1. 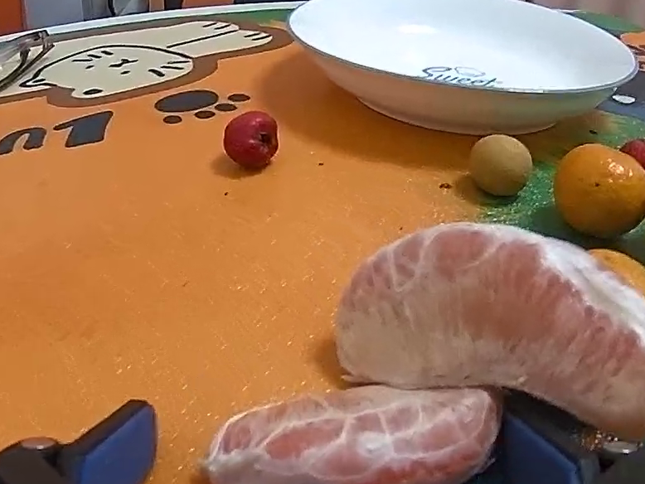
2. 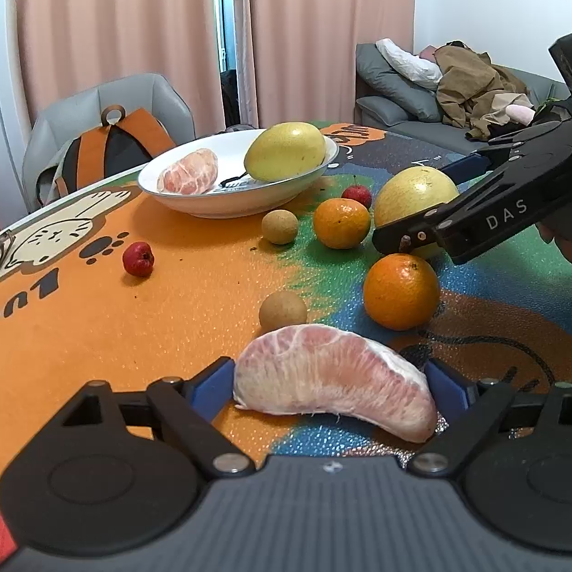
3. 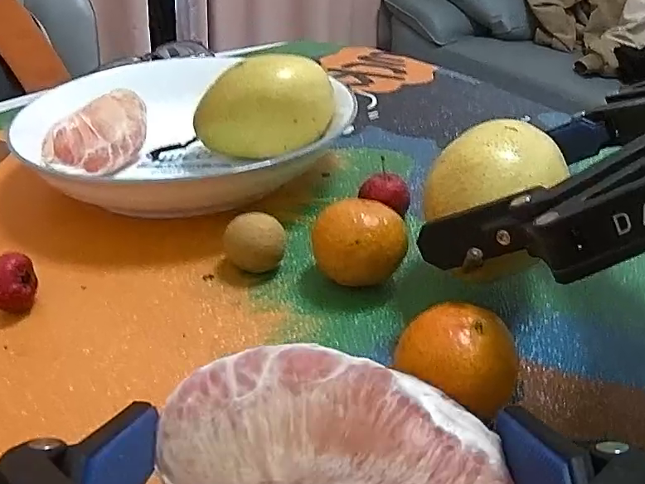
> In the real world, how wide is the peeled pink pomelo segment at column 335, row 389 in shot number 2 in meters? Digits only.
0.034
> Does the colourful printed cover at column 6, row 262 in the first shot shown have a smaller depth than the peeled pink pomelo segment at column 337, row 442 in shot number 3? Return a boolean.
false
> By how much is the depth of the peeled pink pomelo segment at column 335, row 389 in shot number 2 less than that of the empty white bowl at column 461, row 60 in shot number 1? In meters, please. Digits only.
0.246
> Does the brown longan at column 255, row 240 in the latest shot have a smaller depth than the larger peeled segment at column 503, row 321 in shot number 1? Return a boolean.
false
